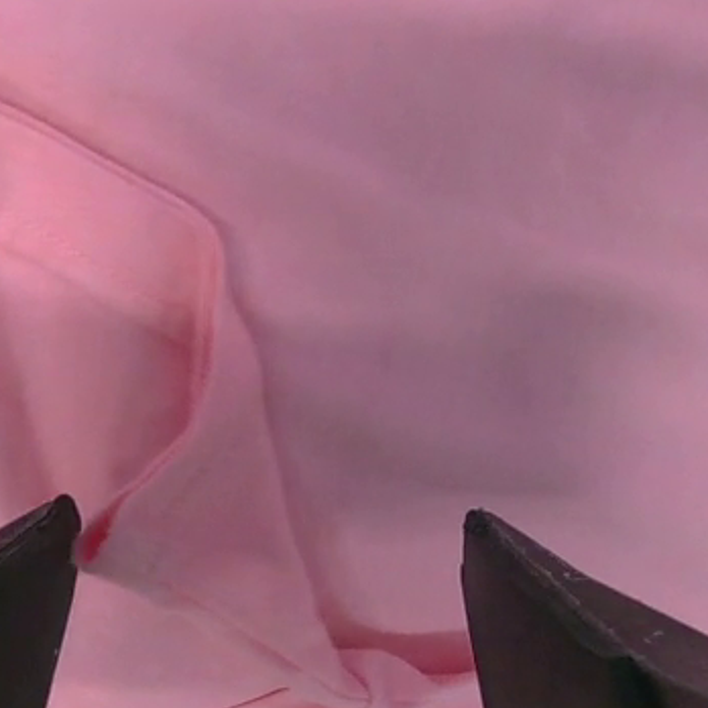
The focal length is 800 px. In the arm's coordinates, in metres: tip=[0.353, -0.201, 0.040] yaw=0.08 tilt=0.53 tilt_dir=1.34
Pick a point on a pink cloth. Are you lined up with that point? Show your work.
Pink cloth: pixel (554, 232)
Going straight down, the gripper lands at: (252, 467)
Error right in the picture ≈ 0.063 m
Error up in the picture ≈ 0.050 m
Picture right, in the arm's axes = (cos(yaw), sin(yaw)) = (cos(0.08), sin(0.08)) = (0.997, 0.080)
Picture up, in the arm's axes = (-sin(yaw), cos(yaw)) = (-0.080, 0.997)
Move = error right × picture right + error up × picture up = 0.063 × (0.997, 0.080) + 0.050 × (-0.080, 0.997) = (0.059, 0.055) m
Goal = tip + move = (0.353, -0.201) + (0.059, 0.055) = (0.412, -0.146) m
Distance to move = √(0.059² + 0.055²) = 0.081 m
Lined up (within 0.02 m)? 0.081 ≥ 0.02, so no
